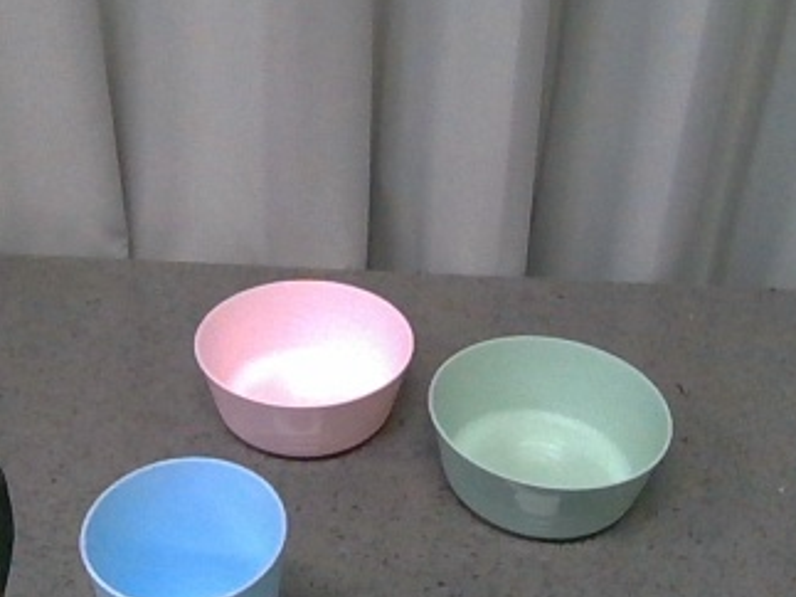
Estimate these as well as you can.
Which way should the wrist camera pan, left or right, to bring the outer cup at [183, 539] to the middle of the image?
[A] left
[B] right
A
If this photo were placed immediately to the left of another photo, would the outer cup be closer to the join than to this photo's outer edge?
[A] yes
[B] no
B
